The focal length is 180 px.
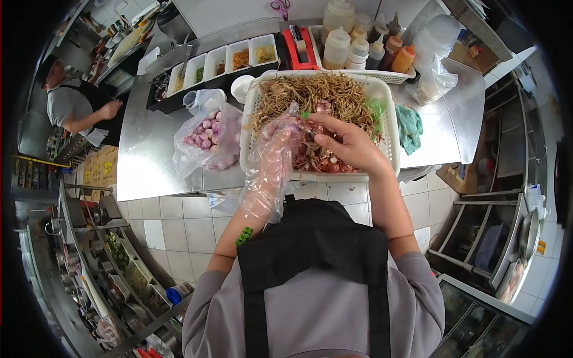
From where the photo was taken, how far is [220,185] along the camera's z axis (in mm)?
483

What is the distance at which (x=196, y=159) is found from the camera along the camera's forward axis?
1.134 ft

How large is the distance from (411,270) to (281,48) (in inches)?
23.42

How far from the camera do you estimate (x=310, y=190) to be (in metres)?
1.278

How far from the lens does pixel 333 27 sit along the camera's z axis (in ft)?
1.126

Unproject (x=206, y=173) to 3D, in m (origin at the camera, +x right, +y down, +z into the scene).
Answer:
(-0.237, -0.028, 0.485)

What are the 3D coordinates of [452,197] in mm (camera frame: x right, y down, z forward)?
(1313, 116, 1037)

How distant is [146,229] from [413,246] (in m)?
2.035

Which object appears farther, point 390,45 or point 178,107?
point 178,107

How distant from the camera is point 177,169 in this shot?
1.050 ft

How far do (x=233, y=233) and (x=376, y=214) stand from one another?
282 millimetres

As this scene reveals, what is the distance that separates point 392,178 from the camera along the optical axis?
270 mm

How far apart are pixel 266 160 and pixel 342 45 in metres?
0.354

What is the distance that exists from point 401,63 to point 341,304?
582mm

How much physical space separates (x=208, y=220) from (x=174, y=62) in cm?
123.7

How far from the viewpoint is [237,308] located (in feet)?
0.600

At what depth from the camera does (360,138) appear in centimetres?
24.5

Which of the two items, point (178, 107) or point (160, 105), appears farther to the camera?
point (178, 107)

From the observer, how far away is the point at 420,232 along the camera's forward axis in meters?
1.118

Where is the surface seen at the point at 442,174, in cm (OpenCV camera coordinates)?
(121.4, -7.2, 107.7)

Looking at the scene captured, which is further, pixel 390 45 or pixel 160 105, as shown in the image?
pixel 160 105
